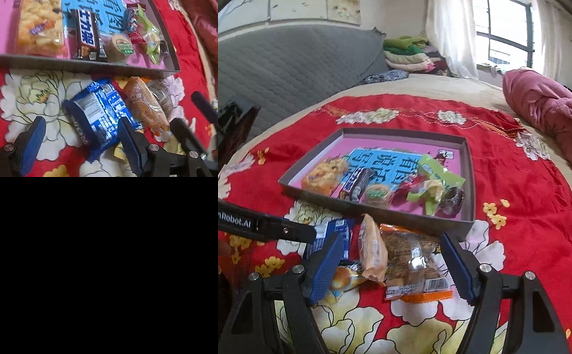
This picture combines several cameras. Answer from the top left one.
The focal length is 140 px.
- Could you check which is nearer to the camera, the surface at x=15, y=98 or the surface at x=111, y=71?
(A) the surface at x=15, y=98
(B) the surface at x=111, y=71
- A
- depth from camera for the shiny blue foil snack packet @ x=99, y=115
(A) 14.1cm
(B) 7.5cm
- A
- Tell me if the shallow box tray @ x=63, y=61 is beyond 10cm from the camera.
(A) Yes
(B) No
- A
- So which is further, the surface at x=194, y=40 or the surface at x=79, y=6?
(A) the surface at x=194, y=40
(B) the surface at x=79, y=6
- A
